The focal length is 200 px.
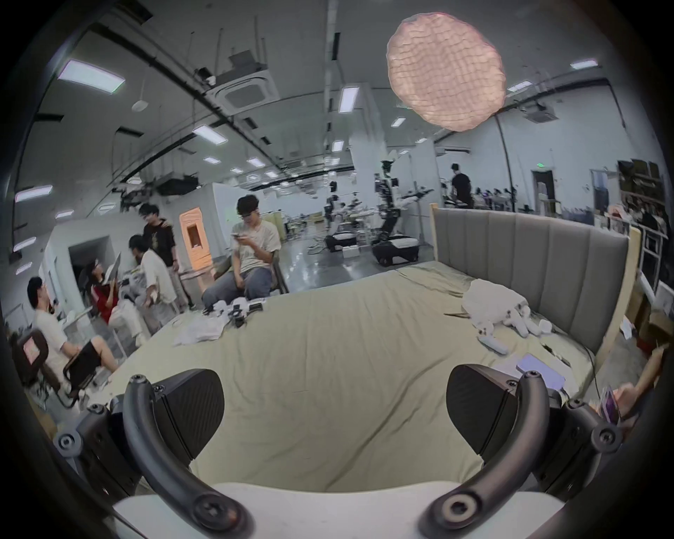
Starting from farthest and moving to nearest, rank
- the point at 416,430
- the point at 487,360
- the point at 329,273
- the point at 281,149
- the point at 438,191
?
1. the point at 281,149
2. the point at 329,273
3. the point at 438,191
4. the point at 487,360
5. the point at 416,430

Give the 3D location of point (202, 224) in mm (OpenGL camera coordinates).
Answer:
(-5061, 1725, -6270)

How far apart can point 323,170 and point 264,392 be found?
317.27 inches

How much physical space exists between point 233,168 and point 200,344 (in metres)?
8.15

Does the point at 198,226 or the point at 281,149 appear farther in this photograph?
the point at 281,149

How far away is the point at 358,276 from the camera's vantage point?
2.74 metres

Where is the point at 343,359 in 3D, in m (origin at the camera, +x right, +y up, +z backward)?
(0.019, -0.286, -0.594)

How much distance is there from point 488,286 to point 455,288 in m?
0.19

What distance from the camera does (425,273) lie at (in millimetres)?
1093

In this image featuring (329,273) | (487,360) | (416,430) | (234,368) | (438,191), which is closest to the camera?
(416,430)

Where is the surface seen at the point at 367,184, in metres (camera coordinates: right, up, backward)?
(0.919, 2.577, -5.643)

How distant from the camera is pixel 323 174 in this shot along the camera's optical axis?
7167mm

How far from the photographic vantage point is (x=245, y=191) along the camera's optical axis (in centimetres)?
733.1

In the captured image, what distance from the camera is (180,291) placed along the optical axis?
220.7 centimetres

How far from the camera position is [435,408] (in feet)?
1.17

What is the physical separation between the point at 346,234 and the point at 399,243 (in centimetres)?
177.3

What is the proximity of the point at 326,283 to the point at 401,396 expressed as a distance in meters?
2.35

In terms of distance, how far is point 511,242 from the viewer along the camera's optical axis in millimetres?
593

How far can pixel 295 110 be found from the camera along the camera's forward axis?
539.5 cm

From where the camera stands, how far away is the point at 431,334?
611 mm

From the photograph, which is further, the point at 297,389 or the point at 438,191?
the point at 438,191

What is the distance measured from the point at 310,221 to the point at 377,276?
6532 millimetres

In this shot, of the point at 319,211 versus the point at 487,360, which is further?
the point at 319,211
